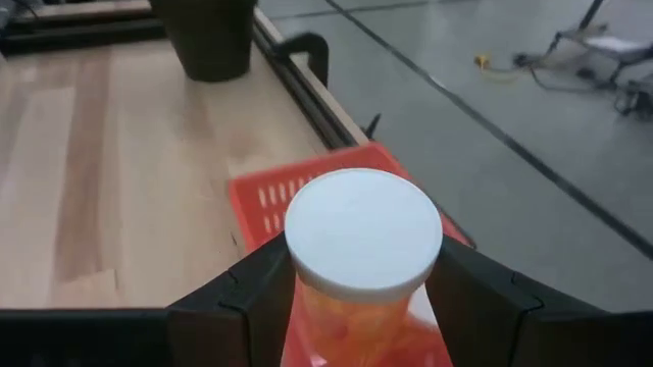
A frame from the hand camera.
The estimated depth of the basket near (267,199) from the camera is 8.9 in.
Straight-line range from the fingertips to the bottle near (363,250): 0.8 in.
